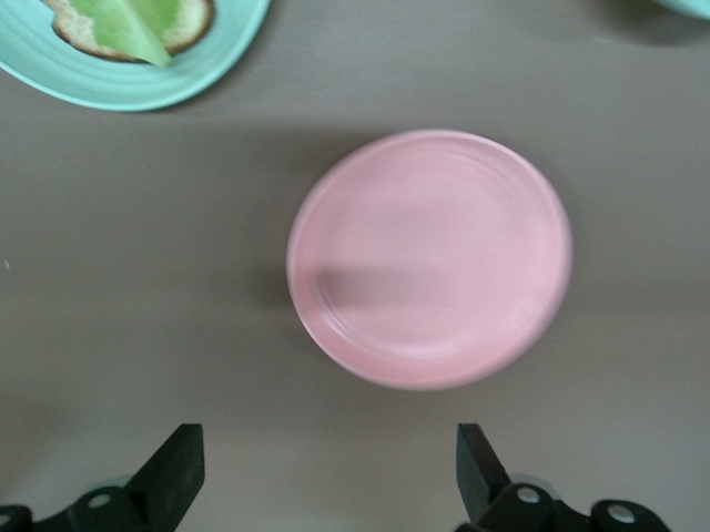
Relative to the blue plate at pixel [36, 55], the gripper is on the right.
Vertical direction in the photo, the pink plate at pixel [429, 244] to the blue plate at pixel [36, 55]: up.
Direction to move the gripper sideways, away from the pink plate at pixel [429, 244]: left.
